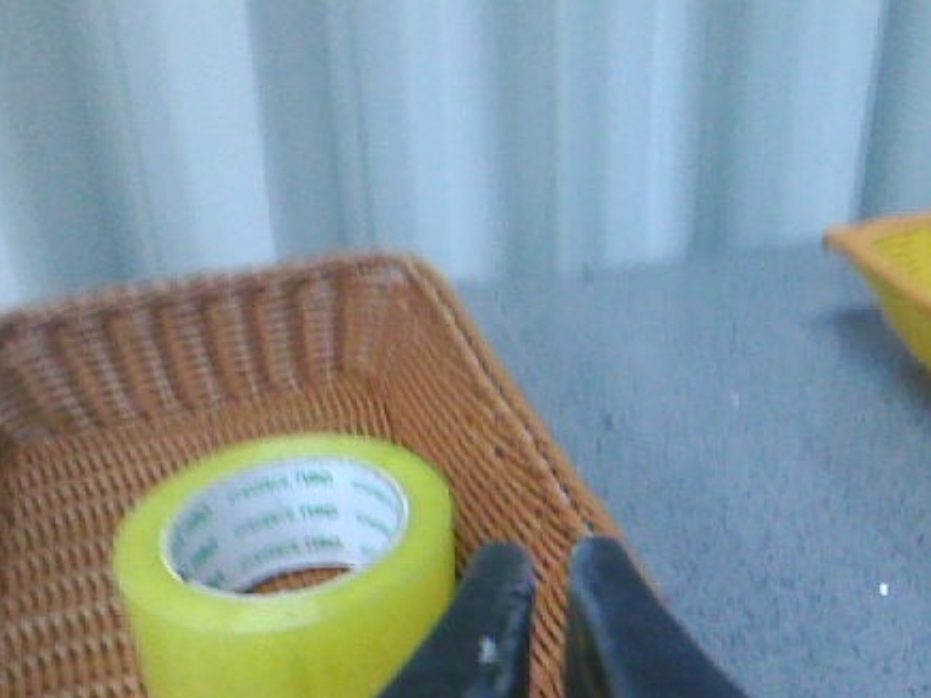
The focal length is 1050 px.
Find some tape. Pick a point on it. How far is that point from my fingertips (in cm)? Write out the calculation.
Where the fingertips would meet: pixel (540, 666), depth: about 11.6 cm
Tape: pixel (250, 671), depth: about 31.2 cm
Forward = object depth - fingertip depth = 31.2 - 11.6 = 19.6 cm
Right of the fingertips: about -8.6 cm
Down from the fingertips: about 5.7 cm
Distance = sqrt(forward^2 + right^2 + down^2) = sqrt(19.6^2 + (-8.6)^2 + 5.7^2) = 22.1 cm
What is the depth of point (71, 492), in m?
0.451
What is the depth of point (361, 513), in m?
0.379
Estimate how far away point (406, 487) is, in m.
0.364
